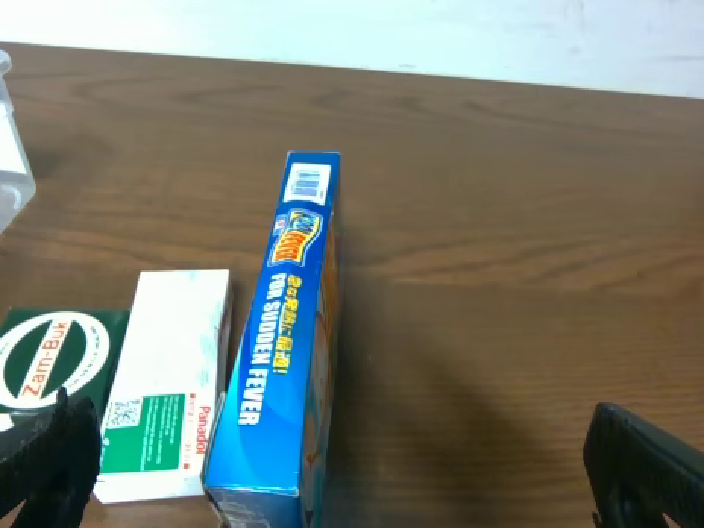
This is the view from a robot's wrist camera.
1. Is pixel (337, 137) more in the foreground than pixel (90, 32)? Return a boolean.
true
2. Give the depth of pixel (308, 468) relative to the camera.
15 cm
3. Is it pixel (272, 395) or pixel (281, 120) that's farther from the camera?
pixel (281, 120)
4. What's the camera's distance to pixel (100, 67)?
53 cm
